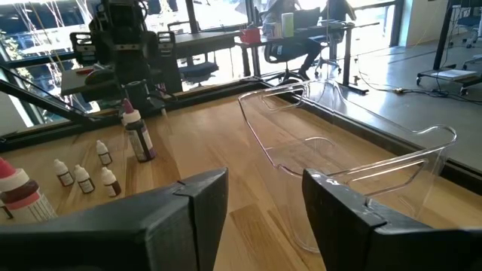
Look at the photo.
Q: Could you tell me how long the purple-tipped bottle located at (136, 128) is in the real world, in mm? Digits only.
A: 119
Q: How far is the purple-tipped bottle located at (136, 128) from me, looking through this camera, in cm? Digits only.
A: 42.9
